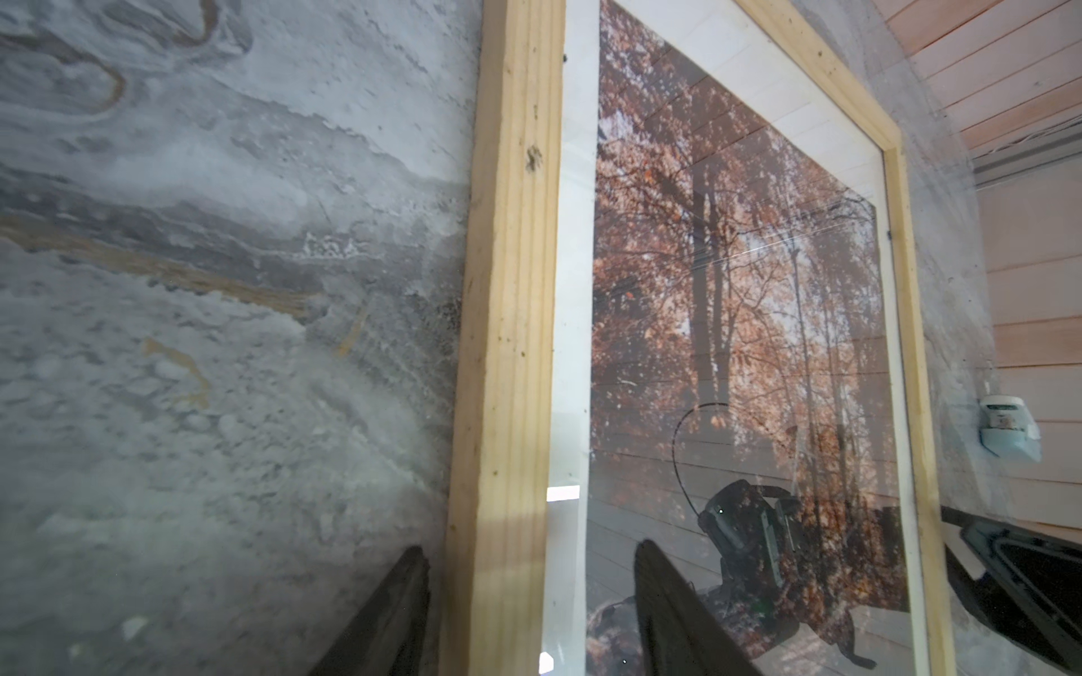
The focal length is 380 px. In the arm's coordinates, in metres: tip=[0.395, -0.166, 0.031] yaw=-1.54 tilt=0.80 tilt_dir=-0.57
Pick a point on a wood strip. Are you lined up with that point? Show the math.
Wood strip: pixel (490, 632)
Where the gripper would land if lowered vertically: (524, 567)
Gap right in the picture ≈ -0.009 m
Gap up in the picture ≈ -0.012 m
Picture right, in the arm's axes = (cos(yaw), sin(yaw)) = (cos(-1.54), sin(-1.54)) = (0.031, -1.000)
Picture up, in the arm's axes = (-sin(yaw), cos(yaw)) = (1.000, 0.031)
Move = gap right * picture right + gap up * picture up = -0.009 * (0.031, -1.000) + (-0.012) * (1.000, 0.031) = (-0.012, 0.009) m
Target = tip + move = (0.395, -0.166) + (-0.012, 0.009) = (0.383, -0.157) m
Distance to move = sqrt((-0.012)^2 + 0.009^2) = 0.015 m
Lined up (within 0.02 m)? 0.015 < 0.02, so yes
